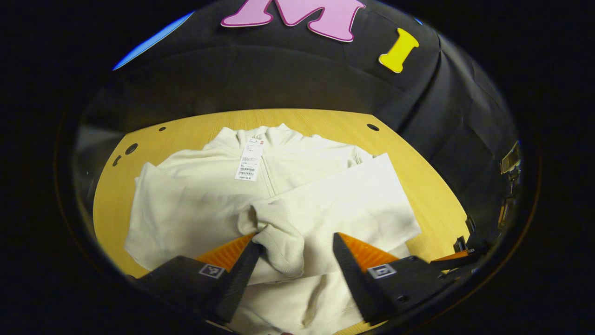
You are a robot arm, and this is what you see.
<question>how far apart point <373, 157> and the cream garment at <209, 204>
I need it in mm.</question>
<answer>321</answer>
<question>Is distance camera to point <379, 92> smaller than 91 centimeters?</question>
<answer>yes</answer>
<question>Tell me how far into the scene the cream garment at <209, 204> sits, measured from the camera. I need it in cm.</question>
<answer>18.4</answer>
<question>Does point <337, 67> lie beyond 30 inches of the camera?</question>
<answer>no</answer>
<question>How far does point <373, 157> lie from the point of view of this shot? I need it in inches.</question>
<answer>11.3</answer>
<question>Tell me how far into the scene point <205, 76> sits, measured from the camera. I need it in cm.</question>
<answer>24.4</answer>
